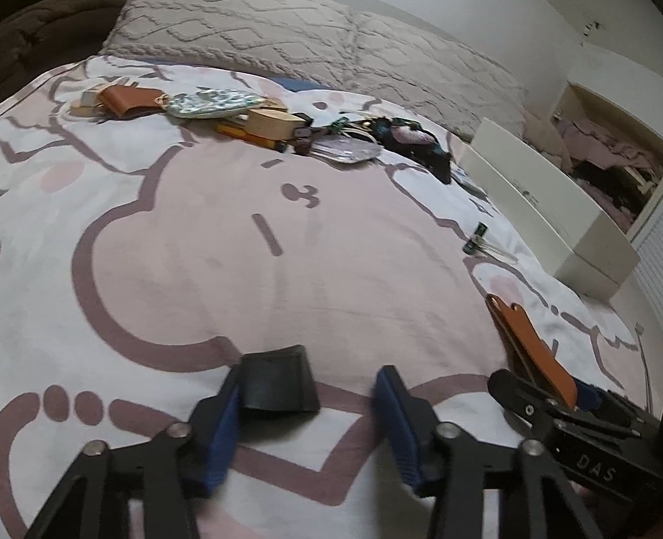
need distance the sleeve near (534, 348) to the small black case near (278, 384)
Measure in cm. 16.0 cm
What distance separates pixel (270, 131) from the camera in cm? 26.6 cm
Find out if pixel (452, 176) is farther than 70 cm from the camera no
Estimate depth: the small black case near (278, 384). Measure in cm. 9.7 cm
